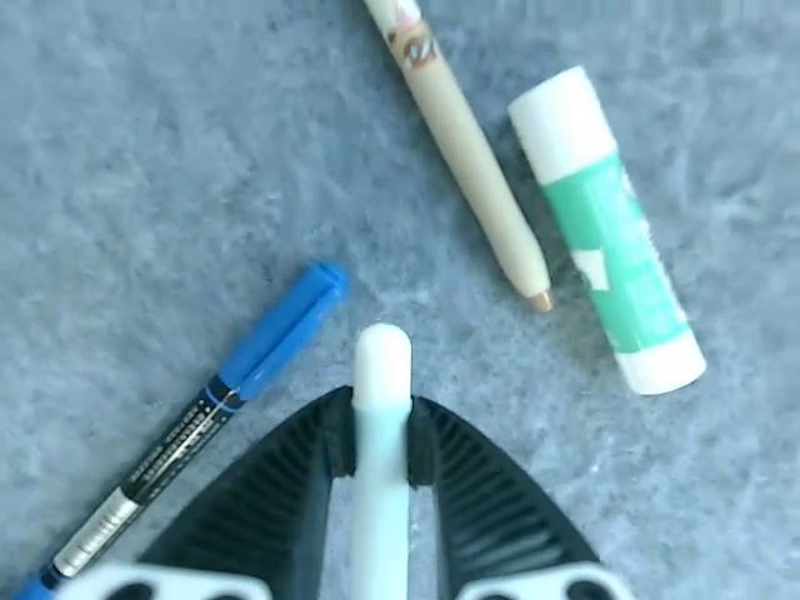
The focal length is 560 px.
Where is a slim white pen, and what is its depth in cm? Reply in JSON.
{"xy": [381, 364], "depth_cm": 12.2}
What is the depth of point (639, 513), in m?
0.162
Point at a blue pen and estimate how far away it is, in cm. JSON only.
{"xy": [231, 406], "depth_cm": 14.7}
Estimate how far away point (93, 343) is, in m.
0.149
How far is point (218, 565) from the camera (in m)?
0.079
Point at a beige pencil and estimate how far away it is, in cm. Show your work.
Position in the image: (466, 144)
Edge pixels: (445, 160), (487, 139)
Apparent span = √((487 - 445)² + (160 - 139)²) = 47 px
True span ≈ 1.2 cm
Distance from the camera = focal length × true span / apparent span = 560 × 1.2 / 47 = 14.3 cm
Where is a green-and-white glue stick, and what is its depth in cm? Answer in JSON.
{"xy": [606, 230], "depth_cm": 13.5}
